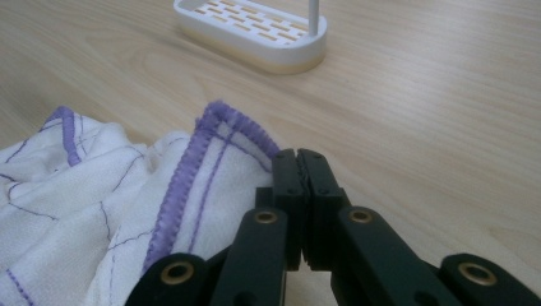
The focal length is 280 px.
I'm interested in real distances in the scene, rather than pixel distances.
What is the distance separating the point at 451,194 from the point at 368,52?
140 millimetres

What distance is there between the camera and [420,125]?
0.610 feet

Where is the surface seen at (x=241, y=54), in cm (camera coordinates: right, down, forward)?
(-2.4, -8.7, 24.0)

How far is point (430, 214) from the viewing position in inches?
5.83

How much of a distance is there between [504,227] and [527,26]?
0.691 feet

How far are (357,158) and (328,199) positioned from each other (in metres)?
0.105

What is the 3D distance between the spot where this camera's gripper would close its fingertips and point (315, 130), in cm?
8.6

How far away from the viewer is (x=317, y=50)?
0.220 m

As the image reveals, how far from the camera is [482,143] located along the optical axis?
0.173 metres

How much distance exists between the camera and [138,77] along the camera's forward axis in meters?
0.245

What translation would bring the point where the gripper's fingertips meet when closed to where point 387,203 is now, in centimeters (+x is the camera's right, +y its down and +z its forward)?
(5.7, 1.9, 4.2)

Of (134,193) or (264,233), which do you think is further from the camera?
(134,193)

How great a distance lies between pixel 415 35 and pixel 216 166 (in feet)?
0.757

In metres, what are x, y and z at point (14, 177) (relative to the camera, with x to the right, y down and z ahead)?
(-0.144, 0.013, 0.155)

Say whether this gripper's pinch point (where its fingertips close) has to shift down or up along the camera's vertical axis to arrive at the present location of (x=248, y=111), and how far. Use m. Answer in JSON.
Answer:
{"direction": "up", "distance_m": 0.040}

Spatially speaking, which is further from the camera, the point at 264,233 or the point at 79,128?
the point at 79,128

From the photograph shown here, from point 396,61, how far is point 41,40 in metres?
0.363

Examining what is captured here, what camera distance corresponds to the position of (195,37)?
0.271 m

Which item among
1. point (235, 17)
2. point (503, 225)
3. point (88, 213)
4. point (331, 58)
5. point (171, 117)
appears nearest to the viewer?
point (88, 213)

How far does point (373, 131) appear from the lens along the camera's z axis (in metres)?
0.186

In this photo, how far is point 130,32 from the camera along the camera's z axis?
293 mm

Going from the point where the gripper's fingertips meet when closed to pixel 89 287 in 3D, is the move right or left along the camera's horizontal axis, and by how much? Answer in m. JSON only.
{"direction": "left", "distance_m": 0.074}

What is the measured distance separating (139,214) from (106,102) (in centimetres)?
15.7

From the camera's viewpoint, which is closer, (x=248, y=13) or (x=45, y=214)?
(x=45, y=214)

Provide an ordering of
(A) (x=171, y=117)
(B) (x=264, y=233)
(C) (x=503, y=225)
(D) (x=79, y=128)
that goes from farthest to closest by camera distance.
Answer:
(A) (x=171, y=117) → (D) (x=79, y=128) → (C) (x=503, y=225) → (B) (x=264, y=233)

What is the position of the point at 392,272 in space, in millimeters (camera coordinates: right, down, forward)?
(24, 23, 53)

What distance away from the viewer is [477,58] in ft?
0.732
